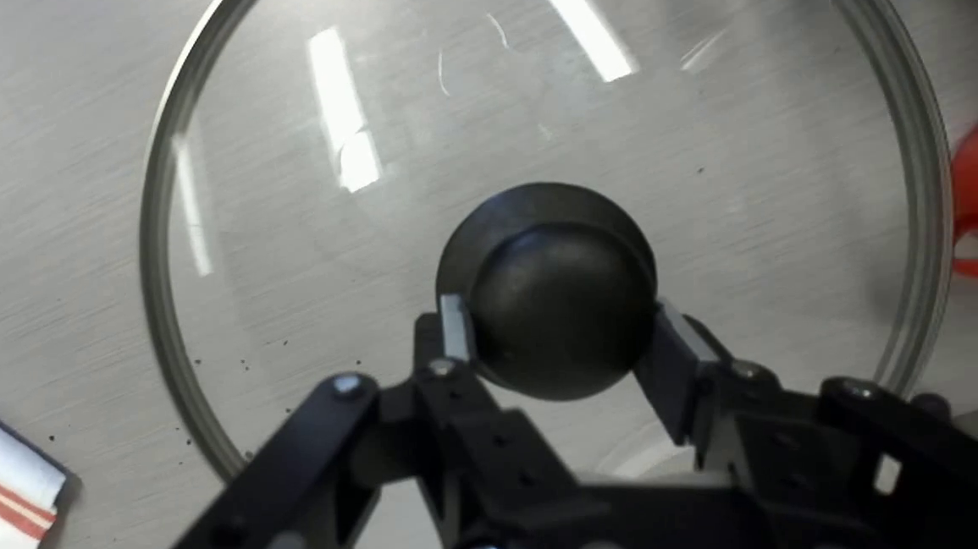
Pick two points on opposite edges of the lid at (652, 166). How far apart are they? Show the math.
Real size: about 25.1 cm
Endpoints: (141, 232), (942, 130)
Size in pixels = sqrt((942 - 141)^2 + (232 - 130)^2) = 807 px
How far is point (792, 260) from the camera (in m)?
0.378
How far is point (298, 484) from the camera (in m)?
0.092
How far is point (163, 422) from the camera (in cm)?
46.8
